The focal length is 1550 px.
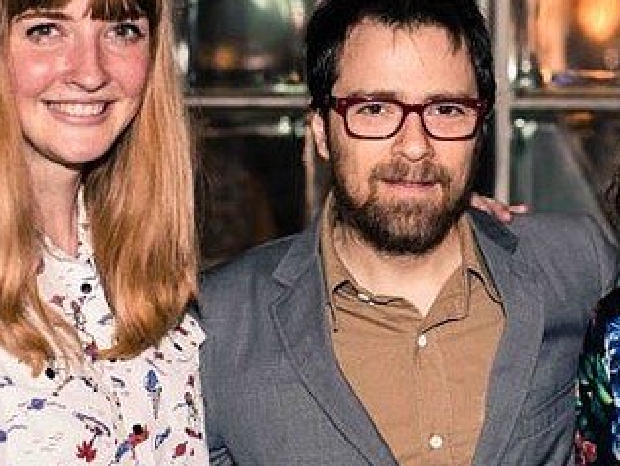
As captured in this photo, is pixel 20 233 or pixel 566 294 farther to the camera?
pixel 566 294

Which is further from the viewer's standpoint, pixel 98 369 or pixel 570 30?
pixel 570 30

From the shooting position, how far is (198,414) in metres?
2.40

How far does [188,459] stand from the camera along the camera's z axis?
2.33 metres

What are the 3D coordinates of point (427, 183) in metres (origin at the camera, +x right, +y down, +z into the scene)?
(0.19, -0.08, 2.47)

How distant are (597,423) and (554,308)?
0.74 feet

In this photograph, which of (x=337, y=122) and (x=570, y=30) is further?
(x=570, y=30)

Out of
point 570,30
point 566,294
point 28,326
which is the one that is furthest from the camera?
point 570,30

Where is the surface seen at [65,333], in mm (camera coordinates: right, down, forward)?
(-342, 141, 2195)

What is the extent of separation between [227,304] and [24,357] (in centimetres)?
50

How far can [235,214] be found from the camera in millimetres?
3906

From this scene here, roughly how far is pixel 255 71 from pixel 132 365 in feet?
5.66

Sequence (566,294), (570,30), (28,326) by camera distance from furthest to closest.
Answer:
1. (570,30)
2. (566,294)
3. (28,326)

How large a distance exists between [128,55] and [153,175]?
235mm

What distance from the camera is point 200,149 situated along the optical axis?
8.83 ft

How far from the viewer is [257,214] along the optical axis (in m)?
3.89

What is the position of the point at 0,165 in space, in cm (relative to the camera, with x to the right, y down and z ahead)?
(-42, -9, 215)

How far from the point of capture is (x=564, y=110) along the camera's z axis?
3.68 metres

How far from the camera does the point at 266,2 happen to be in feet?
12.8

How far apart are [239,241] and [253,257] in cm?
126

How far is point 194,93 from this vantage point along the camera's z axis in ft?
13.0

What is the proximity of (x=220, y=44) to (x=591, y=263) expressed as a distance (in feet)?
5.19

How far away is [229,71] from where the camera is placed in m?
3.93
